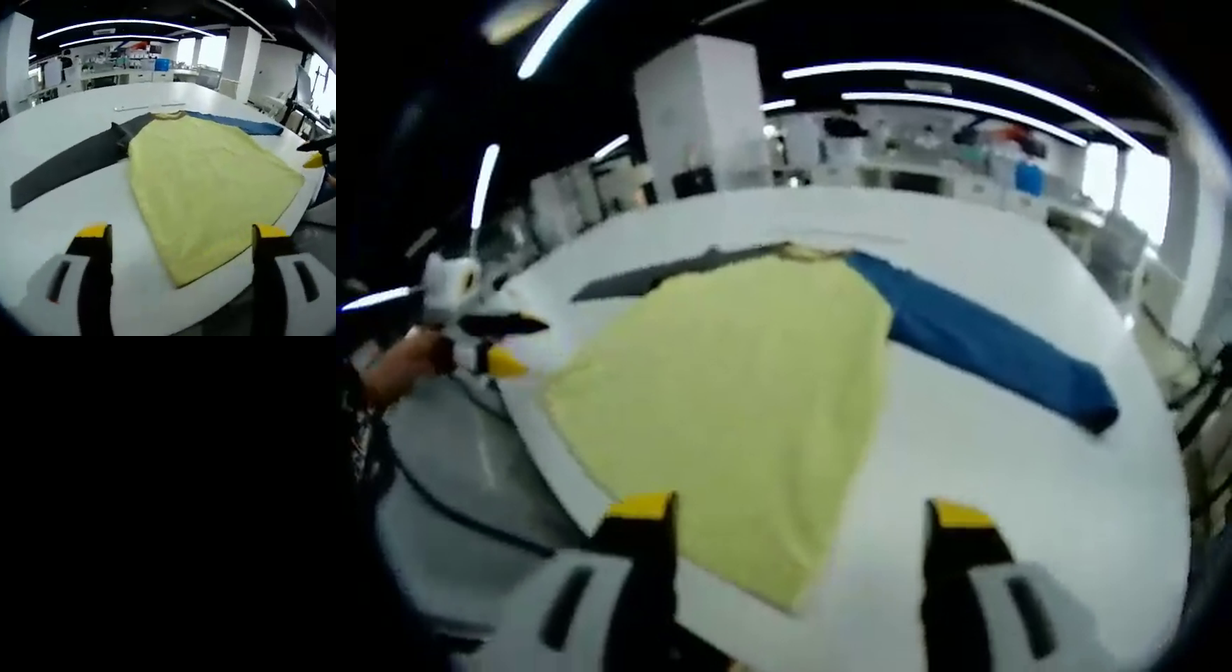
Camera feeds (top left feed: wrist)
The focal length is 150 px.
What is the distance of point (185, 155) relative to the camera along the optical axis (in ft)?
1.00

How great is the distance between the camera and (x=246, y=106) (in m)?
0.73

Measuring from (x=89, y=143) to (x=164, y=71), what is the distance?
103.70 inches

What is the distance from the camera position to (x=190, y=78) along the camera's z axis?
9.159 ft

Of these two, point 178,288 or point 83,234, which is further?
point 178,288

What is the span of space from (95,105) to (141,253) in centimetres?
62.4

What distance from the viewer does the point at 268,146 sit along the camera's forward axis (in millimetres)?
377

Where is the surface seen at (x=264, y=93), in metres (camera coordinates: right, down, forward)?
(3.224, -2.552, 3.763)

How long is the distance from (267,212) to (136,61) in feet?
19.97

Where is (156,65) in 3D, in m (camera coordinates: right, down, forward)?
(-0.262, -1.953, 2.331)

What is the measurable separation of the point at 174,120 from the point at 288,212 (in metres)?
0.39

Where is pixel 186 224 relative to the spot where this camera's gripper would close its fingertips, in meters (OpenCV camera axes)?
(0.016, 0.028, 0.062)

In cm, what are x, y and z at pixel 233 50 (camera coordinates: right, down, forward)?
(187.8, -356.0, 304.5)

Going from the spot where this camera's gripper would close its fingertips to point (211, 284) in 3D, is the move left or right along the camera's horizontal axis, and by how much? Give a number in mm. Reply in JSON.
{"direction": "right", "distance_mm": 38}

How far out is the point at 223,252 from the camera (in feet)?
0.51

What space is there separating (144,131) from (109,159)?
132 millimetres

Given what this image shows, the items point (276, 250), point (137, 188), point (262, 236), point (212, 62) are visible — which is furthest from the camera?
point (212, 62)

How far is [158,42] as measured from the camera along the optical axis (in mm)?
5098

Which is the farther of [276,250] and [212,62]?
[212,62]

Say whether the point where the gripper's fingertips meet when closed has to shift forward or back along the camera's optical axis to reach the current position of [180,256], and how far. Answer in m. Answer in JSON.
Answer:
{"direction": "forward", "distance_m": 0.028}

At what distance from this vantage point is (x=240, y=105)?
73.6 centimetres

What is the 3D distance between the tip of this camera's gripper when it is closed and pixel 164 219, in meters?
0.07

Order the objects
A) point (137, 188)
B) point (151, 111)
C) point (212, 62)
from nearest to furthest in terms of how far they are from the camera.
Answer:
point (137, 188)
point (151, 111)
point (212, 62)

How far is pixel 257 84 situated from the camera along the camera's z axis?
12.675 feet

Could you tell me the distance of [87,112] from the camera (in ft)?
1.61

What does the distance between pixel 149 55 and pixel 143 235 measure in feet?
18.78

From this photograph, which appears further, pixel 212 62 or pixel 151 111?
pixel 212 62
